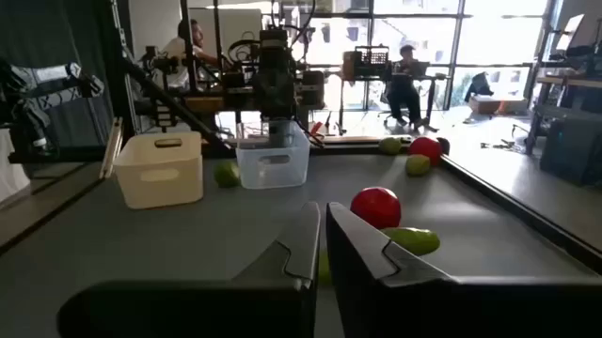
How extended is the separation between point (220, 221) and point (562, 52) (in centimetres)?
429.5

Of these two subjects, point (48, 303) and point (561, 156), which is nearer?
point (48, 303)

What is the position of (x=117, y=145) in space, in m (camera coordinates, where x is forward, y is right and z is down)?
(0.696, -0.422, -0.053)

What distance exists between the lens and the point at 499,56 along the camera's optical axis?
4076 millimetres

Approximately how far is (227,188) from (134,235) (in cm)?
19.2

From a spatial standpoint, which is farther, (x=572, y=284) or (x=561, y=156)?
(x=561, y=156)

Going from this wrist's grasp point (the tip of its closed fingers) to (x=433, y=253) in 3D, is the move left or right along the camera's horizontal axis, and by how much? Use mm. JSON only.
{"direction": "right", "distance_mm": 160}

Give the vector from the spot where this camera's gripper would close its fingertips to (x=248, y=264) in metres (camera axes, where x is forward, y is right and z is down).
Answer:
(0.264, -0.074, 0.098)

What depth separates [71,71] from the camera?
744mm

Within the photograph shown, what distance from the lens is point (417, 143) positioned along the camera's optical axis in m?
0.707

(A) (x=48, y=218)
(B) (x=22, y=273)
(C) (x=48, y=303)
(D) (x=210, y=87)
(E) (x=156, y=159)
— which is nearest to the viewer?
(C) (x=48, y=303)

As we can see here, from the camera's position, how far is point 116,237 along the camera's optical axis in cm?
42.9

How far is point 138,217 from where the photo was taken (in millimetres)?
484

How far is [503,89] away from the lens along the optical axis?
4191mm

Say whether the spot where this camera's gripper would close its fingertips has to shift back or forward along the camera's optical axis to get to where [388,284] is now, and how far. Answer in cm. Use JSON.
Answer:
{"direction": "back", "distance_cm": 5.3}

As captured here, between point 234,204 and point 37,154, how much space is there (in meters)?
0.577

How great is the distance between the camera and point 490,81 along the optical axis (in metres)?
4.186

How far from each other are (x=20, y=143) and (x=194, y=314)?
0.941 metres

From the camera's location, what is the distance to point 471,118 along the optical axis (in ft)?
14.106

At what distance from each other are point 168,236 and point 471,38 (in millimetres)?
4738

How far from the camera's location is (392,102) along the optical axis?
3.995m

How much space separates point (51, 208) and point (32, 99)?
0.353 meters

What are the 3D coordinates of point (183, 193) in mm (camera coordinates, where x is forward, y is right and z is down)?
(516, -198, 42)

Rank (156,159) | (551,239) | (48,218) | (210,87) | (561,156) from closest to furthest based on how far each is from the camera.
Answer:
1. (551,239)
2. (48,218)
3. (156,159)
4. (210,87)
5. (561,156)

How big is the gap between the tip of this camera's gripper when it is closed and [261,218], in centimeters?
38.0

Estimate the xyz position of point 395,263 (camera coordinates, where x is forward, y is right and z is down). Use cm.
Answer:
(6.4, 2.0, 2.0)
